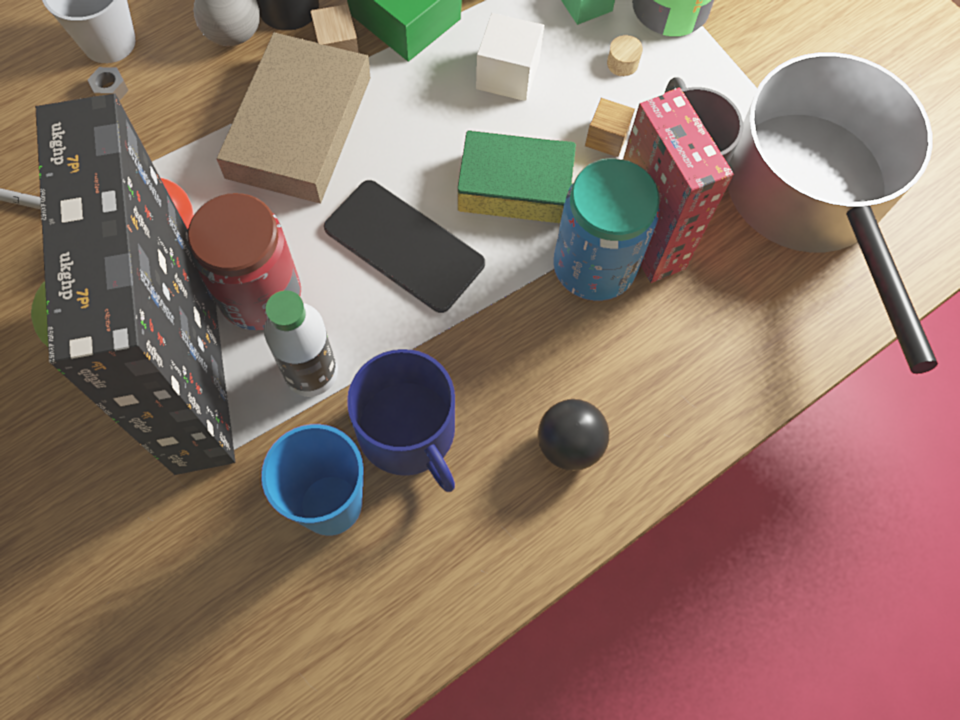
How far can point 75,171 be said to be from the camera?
628 mm

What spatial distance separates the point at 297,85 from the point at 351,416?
375 millimetres

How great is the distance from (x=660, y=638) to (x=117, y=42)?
41.76 inches

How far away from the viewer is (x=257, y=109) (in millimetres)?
938

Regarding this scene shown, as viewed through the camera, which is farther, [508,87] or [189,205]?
[508,87]

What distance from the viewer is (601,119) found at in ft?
3.096

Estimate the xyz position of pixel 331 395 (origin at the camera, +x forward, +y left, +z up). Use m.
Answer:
(0.871, 0.138, -0.033)

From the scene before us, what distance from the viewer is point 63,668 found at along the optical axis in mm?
778

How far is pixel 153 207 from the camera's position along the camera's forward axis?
27.74 inches

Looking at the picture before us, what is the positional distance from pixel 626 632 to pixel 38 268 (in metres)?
0.938

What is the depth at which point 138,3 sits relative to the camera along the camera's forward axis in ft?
3.382

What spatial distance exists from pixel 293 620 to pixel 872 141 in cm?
73.9

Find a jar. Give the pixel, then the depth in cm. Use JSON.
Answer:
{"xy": [241, 257], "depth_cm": 78.0}

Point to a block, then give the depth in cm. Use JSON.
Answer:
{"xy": [508, 56], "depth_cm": 94.7}

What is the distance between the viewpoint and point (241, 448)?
0.851 metres

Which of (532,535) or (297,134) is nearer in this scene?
(532,535)

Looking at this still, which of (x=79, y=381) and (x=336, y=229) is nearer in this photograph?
(x=79, y=381)

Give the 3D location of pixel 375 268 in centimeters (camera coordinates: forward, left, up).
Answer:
(91.5, 10.2, 8.9)

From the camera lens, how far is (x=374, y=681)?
2.562 feet
